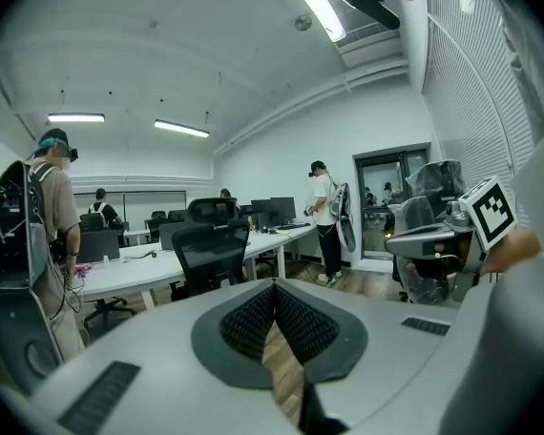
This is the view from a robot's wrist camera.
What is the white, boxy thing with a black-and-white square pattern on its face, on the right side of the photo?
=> A cube with a fiducial marker
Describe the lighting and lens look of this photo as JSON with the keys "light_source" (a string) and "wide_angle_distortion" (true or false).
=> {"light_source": "ceiling strip lights", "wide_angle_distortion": true}
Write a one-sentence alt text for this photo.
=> A wide-angle view of an office with white desks, black chairs and people standing, seen past a gripper's dark jaws.
From where the camera stands, is the office chair at (210,254) or the point at (236,133) closer?
=> The office chair at (210,254)
